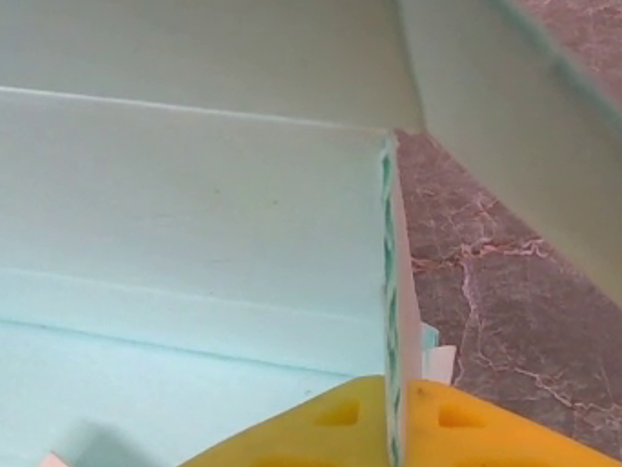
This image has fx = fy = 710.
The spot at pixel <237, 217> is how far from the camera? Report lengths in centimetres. 12.1 centimetres
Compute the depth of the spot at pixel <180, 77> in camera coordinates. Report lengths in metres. 0.087 metres
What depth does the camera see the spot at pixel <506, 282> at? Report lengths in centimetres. 19.9 centimetres
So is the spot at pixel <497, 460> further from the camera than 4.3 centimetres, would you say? Yes
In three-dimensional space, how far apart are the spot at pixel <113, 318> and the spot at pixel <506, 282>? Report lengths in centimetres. 10.5 centimetres
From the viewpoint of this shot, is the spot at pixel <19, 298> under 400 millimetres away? Yes
